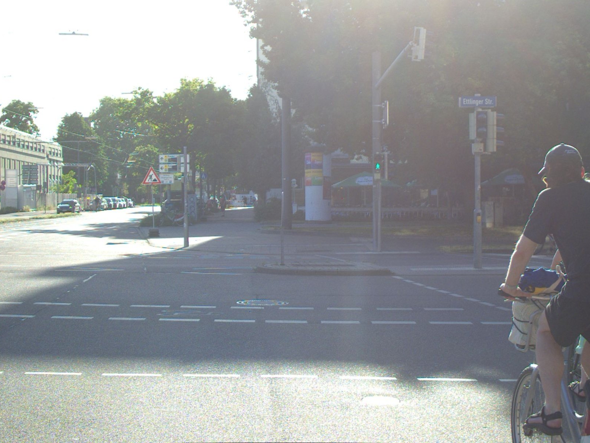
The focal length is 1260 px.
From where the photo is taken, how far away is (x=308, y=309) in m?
18.0

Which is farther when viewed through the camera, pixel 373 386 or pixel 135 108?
pixel 135 108

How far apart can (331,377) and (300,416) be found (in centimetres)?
207

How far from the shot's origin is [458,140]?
44302mm

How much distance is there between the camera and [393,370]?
39.3ft

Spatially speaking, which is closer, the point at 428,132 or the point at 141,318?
the point at 141,318

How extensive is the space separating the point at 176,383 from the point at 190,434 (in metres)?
2.31

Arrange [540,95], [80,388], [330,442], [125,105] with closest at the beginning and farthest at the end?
[330,442] → [80,388] → [540,95] → [125,105]

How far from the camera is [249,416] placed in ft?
30.3

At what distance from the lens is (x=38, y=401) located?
971 cm

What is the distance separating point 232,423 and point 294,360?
11.9 feet

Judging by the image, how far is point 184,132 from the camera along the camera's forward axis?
77.7 m

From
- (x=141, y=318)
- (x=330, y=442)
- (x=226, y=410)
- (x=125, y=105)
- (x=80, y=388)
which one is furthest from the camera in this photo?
(x=125, y=105)

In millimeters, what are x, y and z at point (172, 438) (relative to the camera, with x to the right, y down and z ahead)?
(-810, 1418, 8309)

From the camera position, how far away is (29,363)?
39.3 feet

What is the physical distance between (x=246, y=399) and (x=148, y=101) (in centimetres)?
6840

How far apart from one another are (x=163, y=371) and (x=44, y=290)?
9275 millimetres

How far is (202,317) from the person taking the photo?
656 inches

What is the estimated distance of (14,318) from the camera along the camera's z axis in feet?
52.4

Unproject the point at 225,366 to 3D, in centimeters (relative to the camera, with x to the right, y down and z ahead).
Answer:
(-66, 135, 1193)

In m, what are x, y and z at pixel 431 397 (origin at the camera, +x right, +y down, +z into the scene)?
(1.13, 1.44, 10.46)

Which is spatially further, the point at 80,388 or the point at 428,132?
the point at 428,132

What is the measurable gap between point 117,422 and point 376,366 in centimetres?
394
